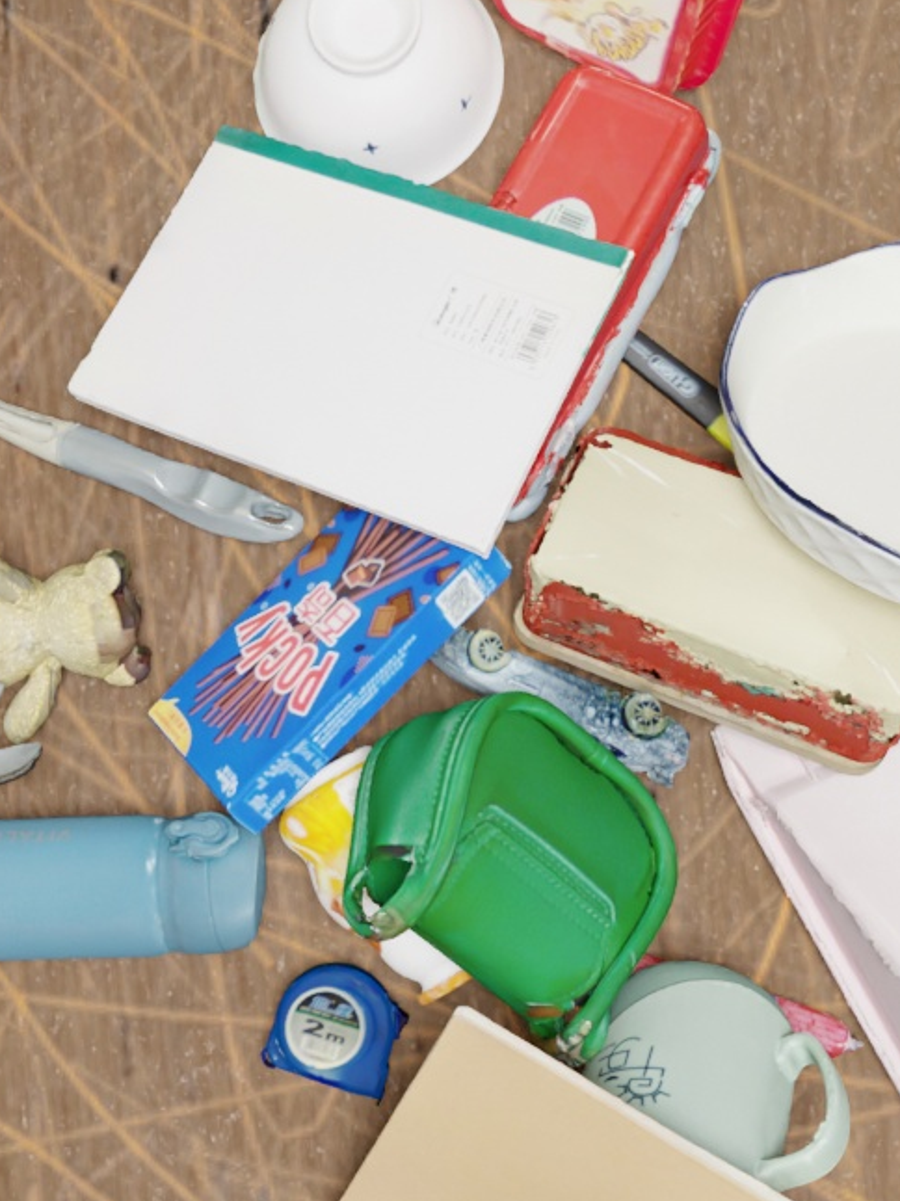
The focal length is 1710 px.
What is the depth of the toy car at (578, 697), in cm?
73.7
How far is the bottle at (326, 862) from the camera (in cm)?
73.3
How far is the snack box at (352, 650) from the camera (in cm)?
74.1
